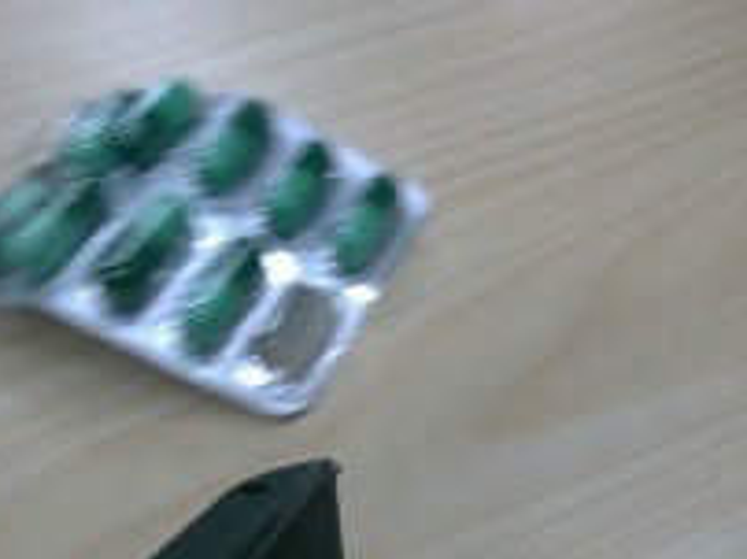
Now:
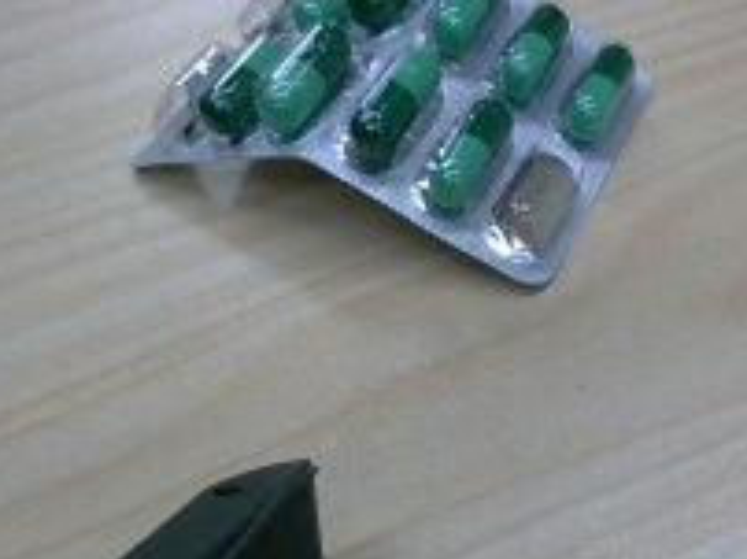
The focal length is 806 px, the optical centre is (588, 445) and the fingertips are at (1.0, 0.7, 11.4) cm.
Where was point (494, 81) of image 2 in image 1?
[259, 214]
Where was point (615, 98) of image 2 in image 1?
[382, 224]
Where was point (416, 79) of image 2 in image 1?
[161, 225]
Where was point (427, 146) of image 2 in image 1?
[177, 286]
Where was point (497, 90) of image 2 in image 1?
[261, 224]
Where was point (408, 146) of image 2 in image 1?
[157, 287]
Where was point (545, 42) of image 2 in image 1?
[308, 176]
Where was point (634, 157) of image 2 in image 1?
[406, 277]
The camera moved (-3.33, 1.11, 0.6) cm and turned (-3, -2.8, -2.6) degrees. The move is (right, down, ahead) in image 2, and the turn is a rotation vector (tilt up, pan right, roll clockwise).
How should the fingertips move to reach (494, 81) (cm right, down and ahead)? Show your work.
In image 1: (259, 214)
Lens distortion: small
Without the rotation = (259, 214) rotated by (3, 2.8, 2.6) degrees = (311, 158)
Shift in x = 311 - 494 = -183 px
Pixels from centre = 311 - 588 = -277 px
Depth = (focal length * move right - pixels from centre * move ahead) / shift = (806 * (-3.33) - (-277) * 0.6) / (-183) = (-2683.98 - (-166.2)) / (-183) = -2517.78 / (-183) = 13.8 cm
Right of the camera = (x - centre x) * depth / focal length = (494 - 588) * 13.8 / 806 = -1.6 cm
Down from the camera = (y - centre y) * depth / focal length = (81 - 445) * 13.8 / 806 = -6.2 cm
From the fingertips = (right, down, depth) - fingertips = (-1.6, -6.2, 13.8) - (1.0, 0.7, 11.4) = (-2.6, -6.9, 2.4) cm
Between the fingers? no
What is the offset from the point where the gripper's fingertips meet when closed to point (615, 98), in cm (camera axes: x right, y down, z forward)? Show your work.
In image 1: (382, 224)
Lens distortion: small
Without the rotation = (382, 224) rotated by (3, 2.8, 2.6) degrees = (432, 172)
Shift in x = 432 - 615 = -183 px
Pixels from centre = 432 - 588 = -156 px
Depth = (focal length * move right - pixels from centre * move ahead) / shift = (806 * (-3.33) - (-156) * 0.6) / (-183) = (-2683.98 - (-93.6)) / (-183) = -2590.38 / (-183) = 14.2 cm
Right of the camera = (x - centre x) * depth / focal length = (615 - 588) * 14.2 / 806 = 0.5 cm
Down from the camera = (y - centre y) * depth / focal length = (98 - 445) * 14.2 / 806 = -6.1 cm
From the fingertips = (right, down, depth) - fingertips = (0.5, -6.1, 14.2) - (1.0, 0.7, 11.4) = (-0.5, -6.8, 2.8) cm
Between the fingers? no
